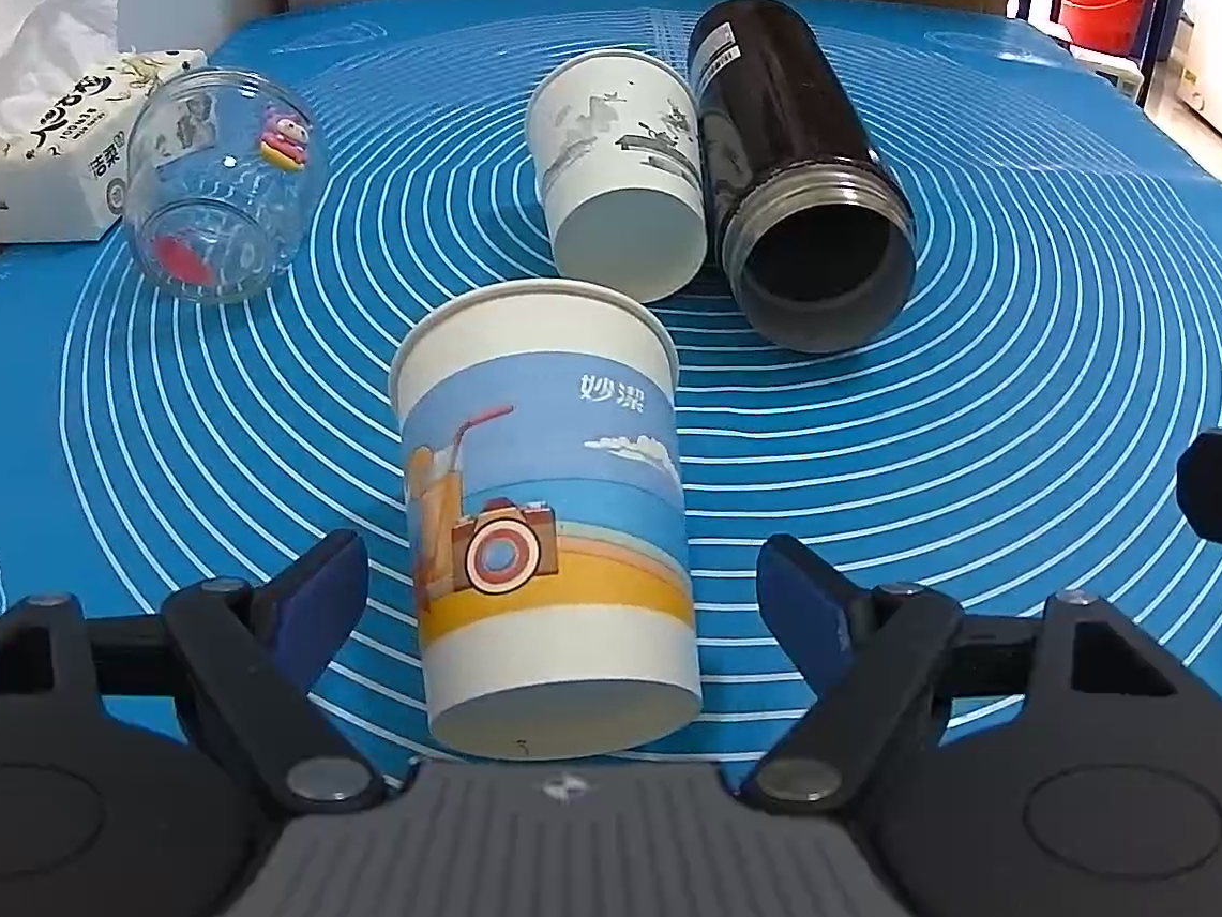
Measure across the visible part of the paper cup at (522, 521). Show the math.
True size ~ 4.9 cm
Edges: (409, 535), (683, 502)
Size in pixels = sqrt((683 - 409)**2 + (535 - 502)**2) = 276 px
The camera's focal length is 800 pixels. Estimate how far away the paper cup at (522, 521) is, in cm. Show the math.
Depth = focal length * true size / size in pixels = 800 * 4.9 / 276 = 14.2 cm
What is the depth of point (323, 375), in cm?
25.1
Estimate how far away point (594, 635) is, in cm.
12.0
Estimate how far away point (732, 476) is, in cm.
21.3
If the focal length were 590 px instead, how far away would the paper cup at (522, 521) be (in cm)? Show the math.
Depth = focal length * true size / size in pixels = 590 * 4.9 / 276 = 10.5 cm
